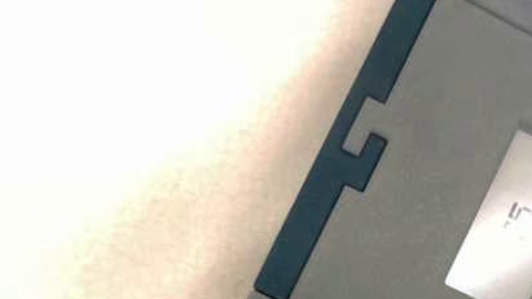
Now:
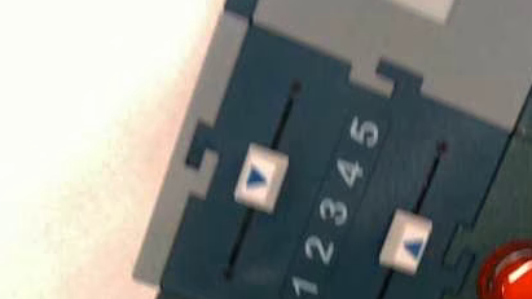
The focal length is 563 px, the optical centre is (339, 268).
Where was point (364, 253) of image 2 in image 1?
out of view
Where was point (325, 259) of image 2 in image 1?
out of view
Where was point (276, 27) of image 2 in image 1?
out of view
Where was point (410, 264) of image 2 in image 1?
out of view
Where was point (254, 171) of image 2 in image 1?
out of view
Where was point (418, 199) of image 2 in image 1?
out of view
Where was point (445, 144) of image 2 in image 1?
out of view
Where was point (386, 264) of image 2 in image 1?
out of view
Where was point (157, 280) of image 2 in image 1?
out of view
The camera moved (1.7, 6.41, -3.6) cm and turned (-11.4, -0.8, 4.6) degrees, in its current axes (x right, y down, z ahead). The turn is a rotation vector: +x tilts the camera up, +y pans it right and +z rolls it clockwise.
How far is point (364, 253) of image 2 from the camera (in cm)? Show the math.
Same point in image 1: out of view, so can't triangulate
Depth ≈ 20.7 cm
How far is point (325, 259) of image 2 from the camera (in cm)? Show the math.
Same point in image 1: out of view, so can't triangulate
Depth ≈ 20.6 cm
